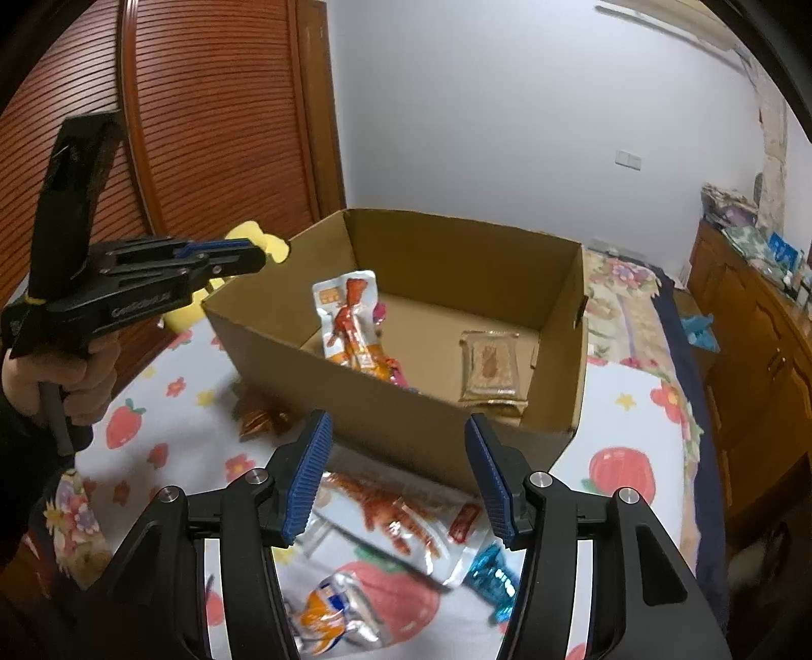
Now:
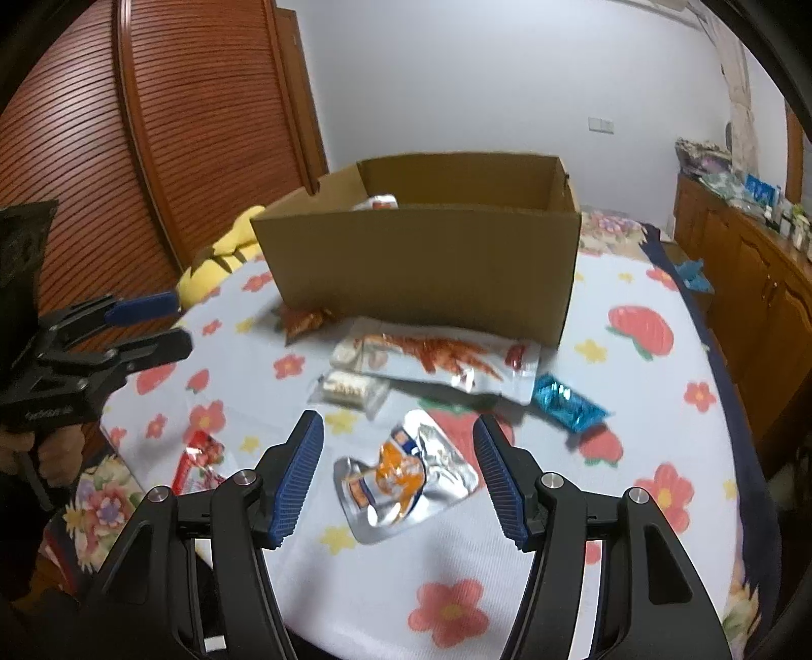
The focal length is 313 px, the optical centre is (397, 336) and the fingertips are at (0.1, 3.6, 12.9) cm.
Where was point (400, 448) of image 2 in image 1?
[326, 600]
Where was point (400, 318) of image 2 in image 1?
[352, 440]
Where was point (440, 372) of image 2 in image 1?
[378, 531]
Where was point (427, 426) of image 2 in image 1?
[354, 586]
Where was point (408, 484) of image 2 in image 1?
[329, 632]
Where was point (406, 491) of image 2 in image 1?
[326, 636]
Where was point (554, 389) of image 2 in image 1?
[489, 573]
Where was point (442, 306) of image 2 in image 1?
[395, 453]
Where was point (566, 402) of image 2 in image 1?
[497, 586]
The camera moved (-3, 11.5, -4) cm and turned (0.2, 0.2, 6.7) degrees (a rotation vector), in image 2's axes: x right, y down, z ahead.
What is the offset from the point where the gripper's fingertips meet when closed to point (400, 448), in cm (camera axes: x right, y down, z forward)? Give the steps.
In image 1: (326, 600)
Lens distortion: too large to triangulate
Estimated depth: about 19.2 cm
Right of the camera: about 0.2 cm
Down from the camera: about 7.2 cm
From the fingertips = (right, down, depth) - fingertips = (0.2, 7.2, 19.2) - (0.1, 3.6, 12.9) = (0.1, 3.6, 6.3) cm
Would the fingertips close on that exact spot? no
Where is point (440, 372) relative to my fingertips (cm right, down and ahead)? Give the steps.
In image 1: (378, 531)
Lens distortion: too large to triangulate
Estimated depth: about 23.2 cm
Right of the camera = (x - centre x) * depth / focal length = (440 - 397) * 23.2 / 313 = 3.2 cm
Down from the camera = (y - centre y) * depth / focal length = (372 - 336) * 23.2 / 313 = 2.7 cm
From the fingertips = (right, down, depth) - fingertips = (3.2, 2.7, 23.2) - (0.1, 3.6, 12.9) = (3.1, -0.9, 10.3) cm
Would the fingertips close on that exact spot? no
